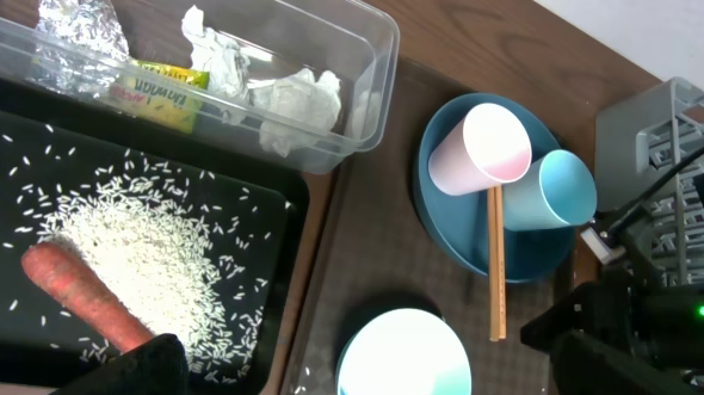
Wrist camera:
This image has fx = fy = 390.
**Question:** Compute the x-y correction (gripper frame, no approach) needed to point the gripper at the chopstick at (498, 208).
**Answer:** Right 13.5 centimetres, then down 9.6 centimetres.

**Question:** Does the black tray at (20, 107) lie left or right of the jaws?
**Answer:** Left.

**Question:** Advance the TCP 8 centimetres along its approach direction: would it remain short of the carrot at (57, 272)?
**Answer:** Yes.

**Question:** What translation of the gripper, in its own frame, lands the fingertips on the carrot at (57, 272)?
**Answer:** Left 20.9 centimetres, then down 7.7 centimetres, then forward 14.6 centimetres.

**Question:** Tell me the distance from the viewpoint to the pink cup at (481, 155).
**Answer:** 35.5 centimetres.

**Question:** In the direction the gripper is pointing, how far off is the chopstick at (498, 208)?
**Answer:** 28.9 centimetres.

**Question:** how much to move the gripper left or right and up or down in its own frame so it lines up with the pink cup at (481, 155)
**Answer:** Right 10.5 centimetres, then down 3.5 centimetres.

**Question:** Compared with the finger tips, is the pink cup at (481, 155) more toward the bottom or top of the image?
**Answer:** Top.

